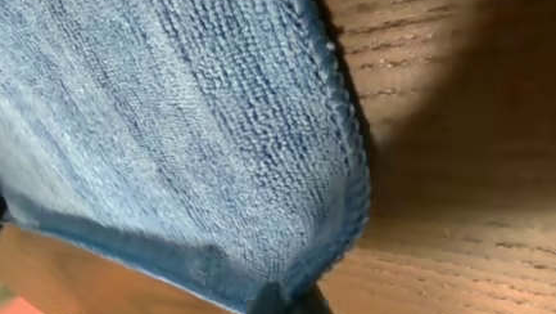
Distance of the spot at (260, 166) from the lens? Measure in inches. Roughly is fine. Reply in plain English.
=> It's roughly 4 inches from the lens.
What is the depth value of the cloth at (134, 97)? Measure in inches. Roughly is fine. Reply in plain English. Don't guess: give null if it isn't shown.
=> Roughly 4 inches from the viewpoint.
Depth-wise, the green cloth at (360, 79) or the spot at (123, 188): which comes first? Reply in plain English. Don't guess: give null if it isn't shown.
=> null
